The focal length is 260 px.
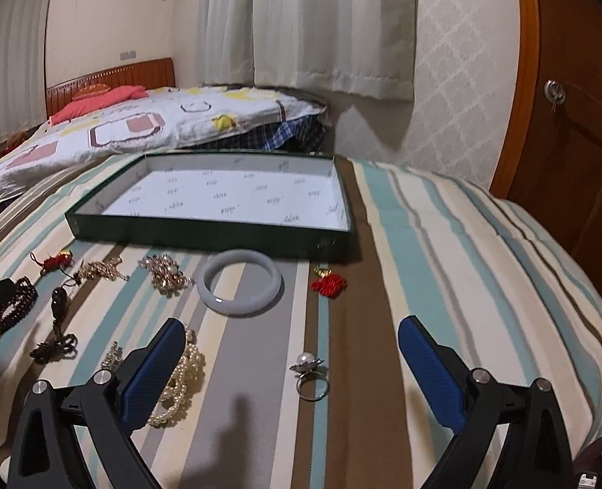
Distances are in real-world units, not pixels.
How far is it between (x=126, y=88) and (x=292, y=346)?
2509 millimetres

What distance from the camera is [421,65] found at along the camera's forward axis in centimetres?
66.3

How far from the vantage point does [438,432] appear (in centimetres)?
11.6

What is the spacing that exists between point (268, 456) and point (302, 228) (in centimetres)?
17.3

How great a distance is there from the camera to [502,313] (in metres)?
0.20

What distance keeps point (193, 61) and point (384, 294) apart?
2.56 metres

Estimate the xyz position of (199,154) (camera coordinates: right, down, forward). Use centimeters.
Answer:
(-16.6, -14.8, 39.2)

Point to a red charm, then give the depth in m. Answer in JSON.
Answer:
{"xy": [330, 285], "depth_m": 0.211}

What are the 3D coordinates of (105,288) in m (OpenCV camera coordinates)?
(-0.177, 0.040, 0.188)

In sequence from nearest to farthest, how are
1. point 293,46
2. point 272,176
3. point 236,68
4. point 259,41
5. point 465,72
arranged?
1. point 272,176
2. point 465,72
3. point 293,46
4. point 259,41
5. point 236,68

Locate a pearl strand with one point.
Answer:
(177, 388)

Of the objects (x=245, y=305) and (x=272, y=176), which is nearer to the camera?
(x=245, y=305)

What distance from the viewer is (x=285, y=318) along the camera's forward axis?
0.621ft

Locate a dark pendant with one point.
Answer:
(59,302)

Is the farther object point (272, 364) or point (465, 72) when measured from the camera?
point (465, 72)

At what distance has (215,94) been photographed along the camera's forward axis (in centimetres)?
105.2

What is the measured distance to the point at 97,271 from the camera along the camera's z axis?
199 mm

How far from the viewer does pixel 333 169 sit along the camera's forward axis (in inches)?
14.95

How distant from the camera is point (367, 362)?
0.529 ft

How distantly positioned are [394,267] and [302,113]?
90.2 centimetres

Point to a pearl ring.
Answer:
(309, 373)

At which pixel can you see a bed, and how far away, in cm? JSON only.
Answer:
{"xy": [147, 126], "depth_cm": 68.9}

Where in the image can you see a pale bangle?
[240, 283]
